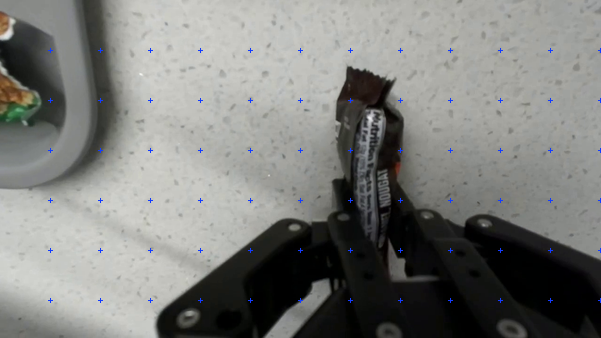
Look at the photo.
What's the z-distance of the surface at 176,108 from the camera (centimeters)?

16.3 cm

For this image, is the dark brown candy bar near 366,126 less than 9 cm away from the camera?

No

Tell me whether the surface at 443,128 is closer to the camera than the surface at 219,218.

Yes

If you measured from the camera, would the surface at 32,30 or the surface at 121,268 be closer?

The surface at 32,30

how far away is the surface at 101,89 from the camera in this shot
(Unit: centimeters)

15.9 cm

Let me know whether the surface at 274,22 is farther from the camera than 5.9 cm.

Yes

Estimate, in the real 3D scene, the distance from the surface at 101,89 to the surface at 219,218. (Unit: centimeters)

8.6 cm

